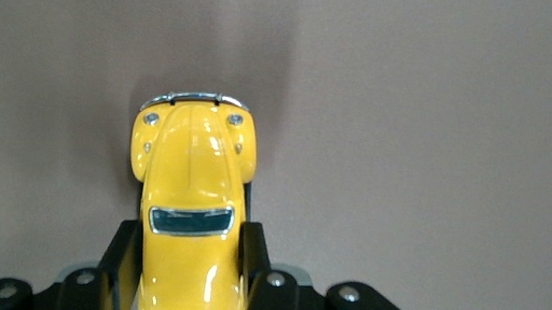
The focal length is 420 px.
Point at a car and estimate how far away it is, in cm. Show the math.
Pixel: (193, 143)
Edges: (142, 221), (243, 221)
Apparent size = 243 − 142 = 101 px
Real size ≈ 3.5 cm
Distance from the camera = focal length × real size / apparent size = 420 × 3.5 / 101 = 14.6 cm
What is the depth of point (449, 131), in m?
0.178
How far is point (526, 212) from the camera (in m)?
0.188
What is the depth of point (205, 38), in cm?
16.3
